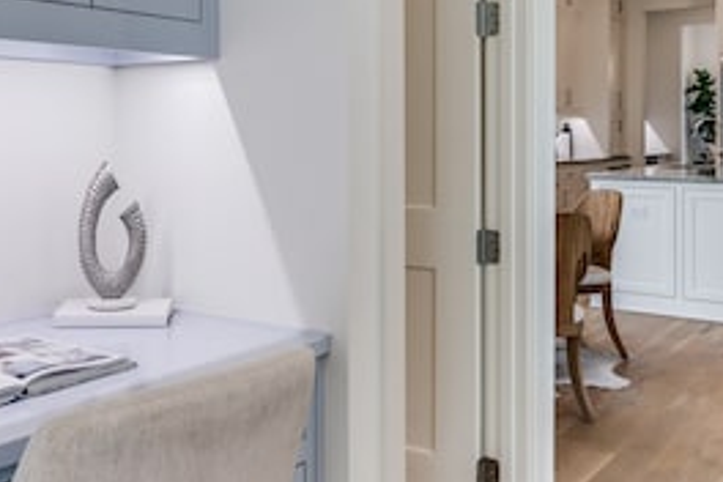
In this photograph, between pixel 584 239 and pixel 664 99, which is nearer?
pixel 584 239

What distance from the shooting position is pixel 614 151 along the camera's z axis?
10.3 m

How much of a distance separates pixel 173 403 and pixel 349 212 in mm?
799

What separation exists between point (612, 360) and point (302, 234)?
3549 mm

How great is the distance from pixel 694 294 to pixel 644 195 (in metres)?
0.66

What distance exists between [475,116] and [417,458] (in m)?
1.02

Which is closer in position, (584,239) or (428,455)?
(428,455)

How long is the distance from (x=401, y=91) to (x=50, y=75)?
2.46ft

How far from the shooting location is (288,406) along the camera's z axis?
1.21m

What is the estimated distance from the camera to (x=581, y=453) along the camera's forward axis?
146 inches

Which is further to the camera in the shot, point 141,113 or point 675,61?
point 675,61

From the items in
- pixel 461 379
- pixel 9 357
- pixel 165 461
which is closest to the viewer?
pixel 165 461

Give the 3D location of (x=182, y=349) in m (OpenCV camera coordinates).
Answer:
(-0.33, 0.19, 1.72)

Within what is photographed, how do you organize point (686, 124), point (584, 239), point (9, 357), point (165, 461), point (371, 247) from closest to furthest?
point (165, 461) → point (9, 357) → point (371, 247) → point (584, 239) → point (686, 124)

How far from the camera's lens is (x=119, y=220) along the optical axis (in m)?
2.08

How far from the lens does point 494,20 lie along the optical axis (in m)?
2.60

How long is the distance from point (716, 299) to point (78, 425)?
5.51 m

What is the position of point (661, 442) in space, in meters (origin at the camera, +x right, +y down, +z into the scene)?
(1.15, 0.76, 3.86)

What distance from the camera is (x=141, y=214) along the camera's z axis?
6.41ft

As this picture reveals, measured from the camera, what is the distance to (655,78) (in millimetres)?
10862

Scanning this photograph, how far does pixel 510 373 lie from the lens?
107 inches

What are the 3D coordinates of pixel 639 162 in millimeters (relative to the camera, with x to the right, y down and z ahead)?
(3124, -914, 10861)

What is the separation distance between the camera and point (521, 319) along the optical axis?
2690mm
